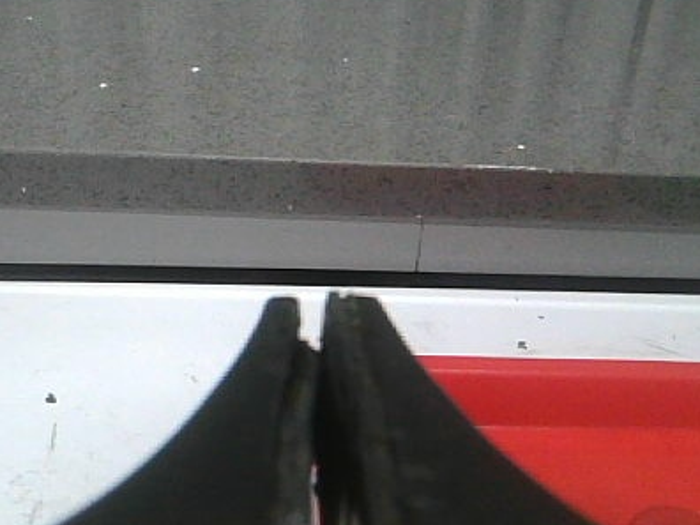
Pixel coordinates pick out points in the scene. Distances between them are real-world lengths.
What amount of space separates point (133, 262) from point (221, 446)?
1.716ft

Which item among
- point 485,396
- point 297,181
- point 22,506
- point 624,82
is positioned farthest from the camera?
point 624,82

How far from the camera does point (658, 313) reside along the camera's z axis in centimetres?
60.0

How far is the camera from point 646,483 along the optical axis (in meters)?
0.466

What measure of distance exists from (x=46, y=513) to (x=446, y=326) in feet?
0.866

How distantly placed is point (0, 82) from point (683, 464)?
1.674ft

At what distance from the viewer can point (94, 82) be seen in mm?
635

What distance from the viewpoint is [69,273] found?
59.1 centimetres

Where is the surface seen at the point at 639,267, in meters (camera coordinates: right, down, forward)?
(0.197, 0.003, 0.604)

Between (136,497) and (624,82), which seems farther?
(624,82)

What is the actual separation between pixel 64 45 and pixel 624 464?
523 millimetres

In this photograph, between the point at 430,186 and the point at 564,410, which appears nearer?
the point at 564,410

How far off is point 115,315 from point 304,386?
47.4cm

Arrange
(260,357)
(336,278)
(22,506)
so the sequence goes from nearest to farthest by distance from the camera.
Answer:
1. (260,357)
2. (22,506)
3. (336,278)

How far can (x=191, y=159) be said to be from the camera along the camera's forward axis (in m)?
0.540

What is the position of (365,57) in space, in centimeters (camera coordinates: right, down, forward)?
(1.3, -17.3, 72.1)

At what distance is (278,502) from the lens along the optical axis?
7.4 cm

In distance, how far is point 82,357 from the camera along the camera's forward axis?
0.519m

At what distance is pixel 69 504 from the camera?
42.9 centimetres

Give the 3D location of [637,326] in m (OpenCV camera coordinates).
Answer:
(0.188, 0.041, 0.585)

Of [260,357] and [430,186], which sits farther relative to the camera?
[430,186]

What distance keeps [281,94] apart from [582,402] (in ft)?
0.998

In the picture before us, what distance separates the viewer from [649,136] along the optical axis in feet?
2.008
